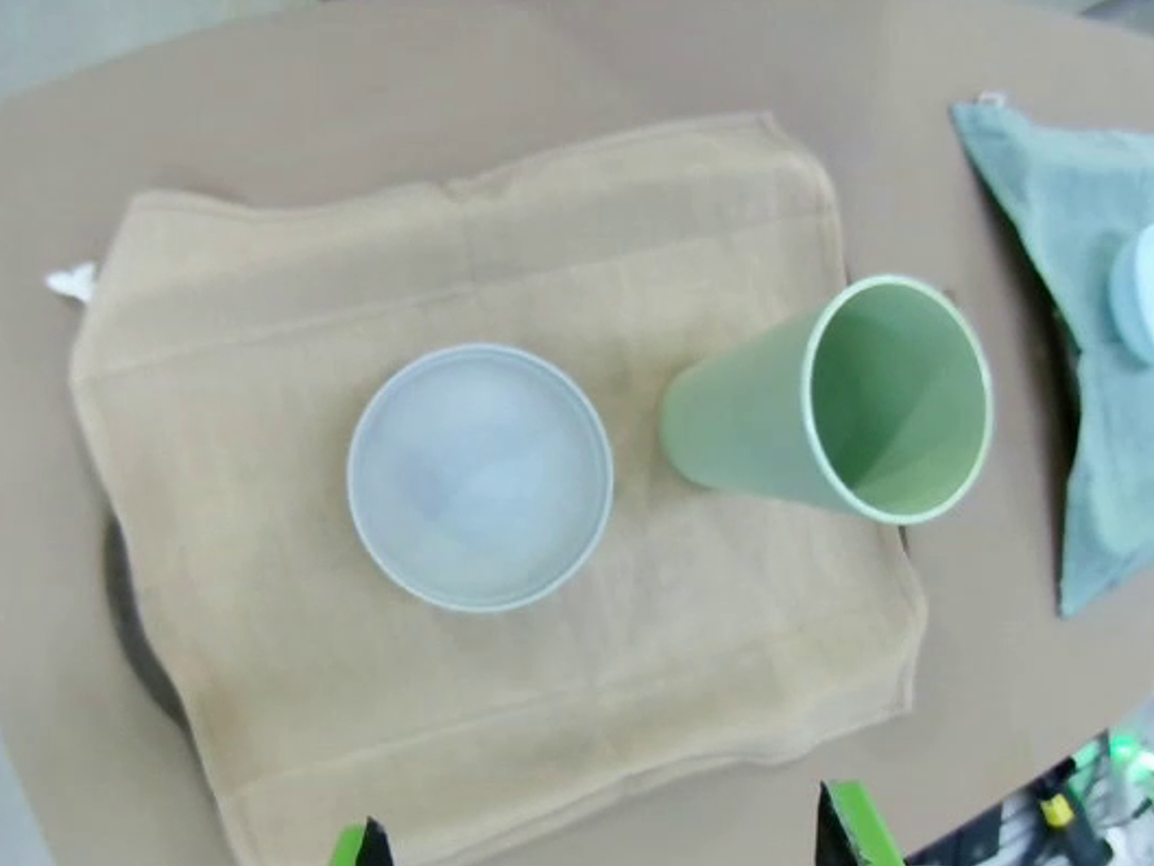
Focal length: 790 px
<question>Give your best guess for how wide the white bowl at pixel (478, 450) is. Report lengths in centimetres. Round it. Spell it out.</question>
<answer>Twelve centimetres</answer>
